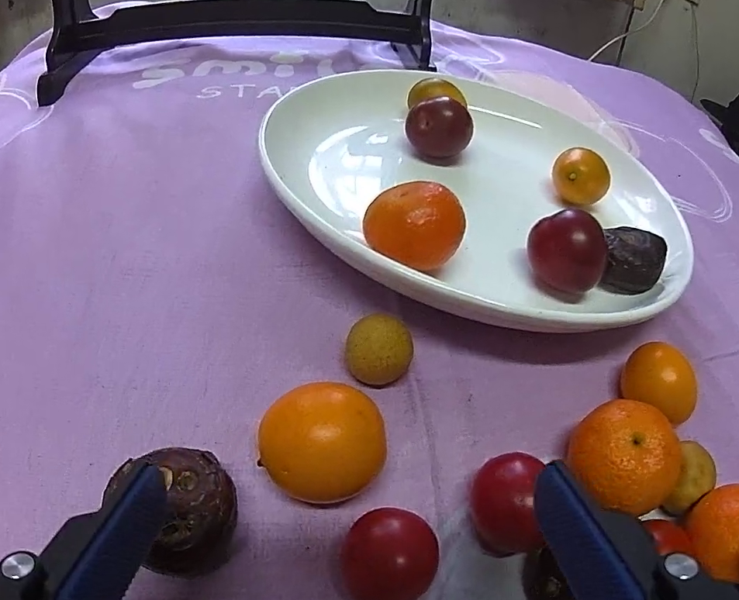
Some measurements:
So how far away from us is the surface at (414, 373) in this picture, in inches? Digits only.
7.2
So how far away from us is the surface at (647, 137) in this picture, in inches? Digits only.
15.5
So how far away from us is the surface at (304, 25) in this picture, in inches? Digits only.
15.5
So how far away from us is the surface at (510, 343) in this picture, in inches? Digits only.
7.9
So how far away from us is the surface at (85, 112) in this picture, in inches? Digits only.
11.8
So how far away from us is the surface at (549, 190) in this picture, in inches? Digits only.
11.4
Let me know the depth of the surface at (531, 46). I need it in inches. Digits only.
20.2
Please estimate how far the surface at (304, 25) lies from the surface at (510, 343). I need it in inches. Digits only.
14.1
